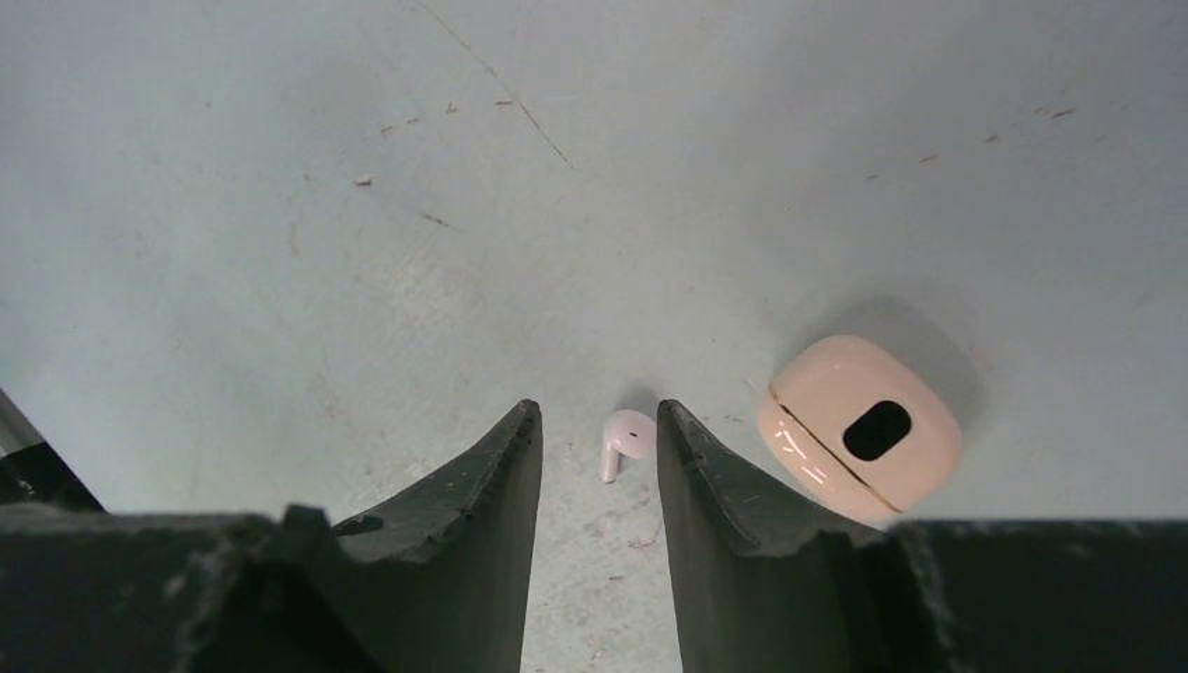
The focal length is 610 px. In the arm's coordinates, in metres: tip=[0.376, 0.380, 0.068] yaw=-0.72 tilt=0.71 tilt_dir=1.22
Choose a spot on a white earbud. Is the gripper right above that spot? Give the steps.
White earbud: pixel (629, 433)
Going straight down, the gripper lands at: (650, 352)
Error right in the picture ≈ -0.006 m
Error up in the picture ≈ -0.028 m
Picture right, in the arm's axes = (cos(yaw), sin(yaw)) = (cos(-0.72), sin(-0.72)) = (0.752, -0.659)
Picture up, in the arm's axes = (-sin(yaw), cos(yaw)) = (0.659, 0.752)
Move = error right × picture right + error up × picture up = -0.006 × (0.752, -0.659) + (-0.028) × (0.659, 0.752) = (-0.023, -0.017) m
Goal = tip + move = (0.376, 0.380) + (-0.023, -0.017) = (0.353, 0.363) m
Distance to move = √((-0.023)² + (-0.017)²) = 0.029 m
Lined up (within 0.02 m)? 0.029 ≥ 0.02, so no
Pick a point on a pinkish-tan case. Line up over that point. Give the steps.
Pinkish-tan case: pixel (859, 431)
Going straight down, the gripper lands at: (650, 352)
Error right in the picture ≈ 0.064 m
Error up in the picture ≈ -0.013 m
Picture right, in the arm's axes = (cos(yaw), sin(yaw)) = (cos(-0.72), sin(-0.72)) = (0.752, -0.659)
Picture up, in the arm's axes = (-sin(yaw), cos(yaw)) = (0.659, 0.752)
Move = error right × picture right + error up × picture up = 0.064 × (0.752, -0.659) + (-0.013) × (0.659, 0.752) = (0.040, -0.052) m
Goal = tip + move = (0.376, 0.380) + (0.040, -0.052) = (0.416, 0.328) m
Distance to move = √(0.040² + (-0.052)²) = 0.066 m
Lined up before the move (within 0.02 m)? 0.066 ≥ 0.02, so no
